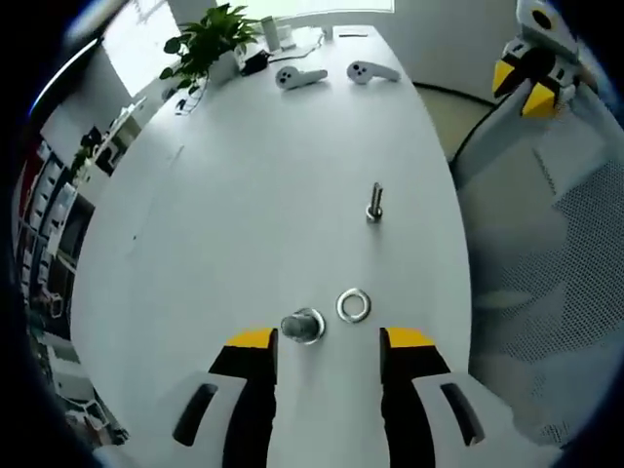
farther-by the surface at 357,111 vs the surface at 419,253	123 mm
Euclidean distance the surface at 206,104 to the surface at 435,299	796 mm
camera range to the surface at 359,131	318 mm
closer to camera (the surface at 206,104 vs the surface at 435,299)	the surface at 435,299
camera-to-surface at 160,186 distance	357 mm
the surface at 292,114 depth from viewpoint	369 mm
